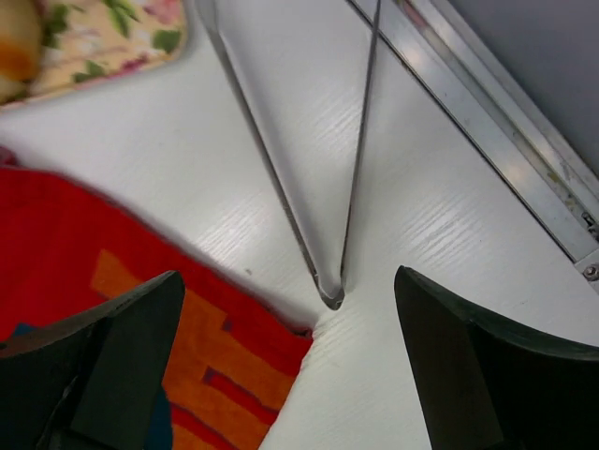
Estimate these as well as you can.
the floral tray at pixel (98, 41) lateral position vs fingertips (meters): left: 0.152
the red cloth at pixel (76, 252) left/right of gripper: left
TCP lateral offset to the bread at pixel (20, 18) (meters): left: 0.197
